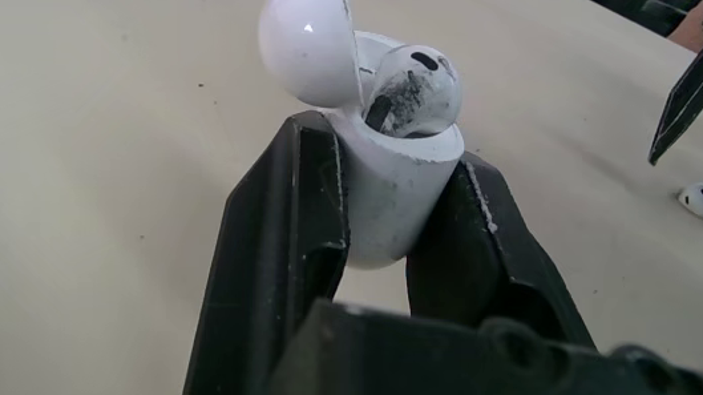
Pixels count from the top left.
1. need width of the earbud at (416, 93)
Best guess: 1.3cm.
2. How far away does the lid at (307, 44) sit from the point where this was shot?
Roughly 6.7cm.
